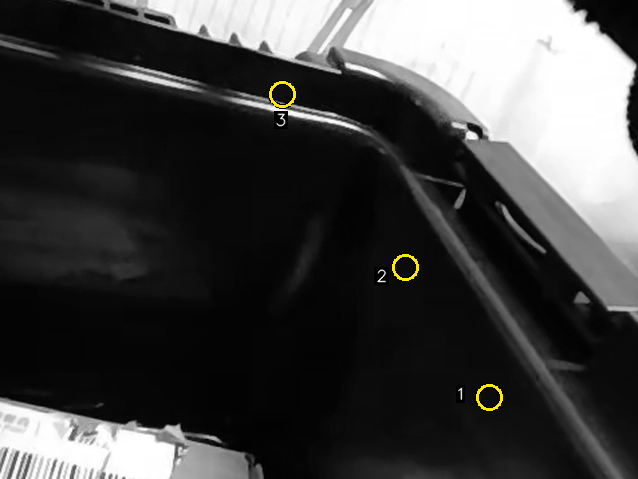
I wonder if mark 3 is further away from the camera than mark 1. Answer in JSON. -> {"result": true}
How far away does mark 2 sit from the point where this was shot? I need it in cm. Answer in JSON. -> {"result_cm": 19.3}
